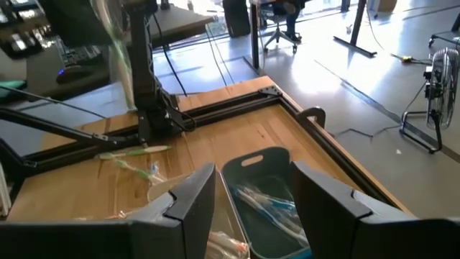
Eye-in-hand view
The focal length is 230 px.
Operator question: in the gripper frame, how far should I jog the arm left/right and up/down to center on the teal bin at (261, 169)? Move 45mm to the right and 197mm down.
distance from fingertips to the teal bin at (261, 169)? My estimate: 391mm.
